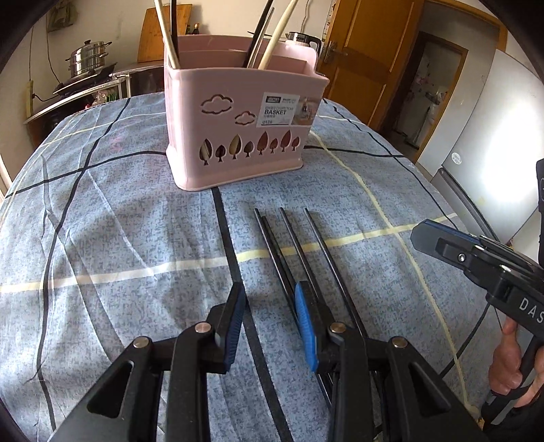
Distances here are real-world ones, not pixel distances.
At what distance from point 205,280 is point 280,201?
0.098 metres

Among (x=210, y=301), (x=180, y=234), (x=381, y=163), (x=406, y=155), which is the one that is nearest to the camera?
(x=210, y=301)

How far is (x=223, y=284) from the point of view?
0.426ft

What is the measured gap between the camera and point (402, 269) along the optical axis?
164mm

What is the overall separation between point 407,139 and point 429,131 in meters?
1.058

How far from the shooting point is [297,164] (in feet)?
0.742

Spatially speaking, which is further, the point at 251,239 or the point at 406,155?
the point at 406,155

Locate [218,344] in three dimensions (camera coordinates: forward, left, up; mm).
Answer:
(71, 19, -42)

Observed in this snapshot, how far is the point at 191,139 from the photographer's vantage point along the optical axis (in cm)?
14.5

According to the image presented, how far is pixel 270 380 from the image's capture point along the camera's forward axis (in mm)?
98

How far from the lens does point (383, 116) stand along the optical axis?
1.431 meters

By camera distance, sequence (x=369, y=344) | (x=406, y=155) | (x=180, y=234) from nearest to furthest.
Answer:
(x=369, y=344) < (x=180, y=234) < (x=406, y=155)

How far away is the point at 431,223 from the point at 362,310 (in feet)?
0.255

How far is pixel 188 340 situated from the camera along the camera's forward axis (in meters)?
0.068

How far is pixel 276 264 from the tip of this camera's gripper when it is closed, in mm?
21

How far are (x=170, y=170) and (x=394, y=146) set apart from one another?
3.231m

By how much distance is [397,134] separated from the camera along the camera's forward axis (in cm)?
265.6

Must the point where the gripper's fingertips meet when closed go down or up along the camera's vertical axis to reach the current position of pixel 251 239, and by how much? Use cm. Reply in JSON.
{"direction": "up", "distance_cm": 3.1}

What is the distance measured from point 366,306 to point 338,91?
1532mm

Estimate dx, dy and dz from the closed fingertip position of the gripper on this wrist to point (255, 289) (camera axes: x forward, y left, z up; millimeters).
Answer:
(1, 8, -1)

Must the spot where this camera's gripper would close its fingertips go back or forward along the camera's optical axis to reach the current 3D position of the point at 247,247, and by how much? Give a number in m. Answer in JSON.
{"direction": "forward", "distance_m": 0.020}

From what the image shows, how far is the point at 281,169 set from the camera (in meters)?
0.214

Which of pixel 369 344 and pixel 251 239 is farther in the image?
pixel 251 239

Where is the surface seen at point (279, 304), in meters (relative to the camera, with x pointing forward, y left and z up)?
(0.129, -0.007, -0.045)

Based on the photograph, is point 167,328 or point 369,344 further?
point 167,328

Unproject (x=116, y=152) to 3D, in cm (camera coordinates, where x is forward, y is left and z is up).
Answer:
(19.3, 18.8, 10.1)
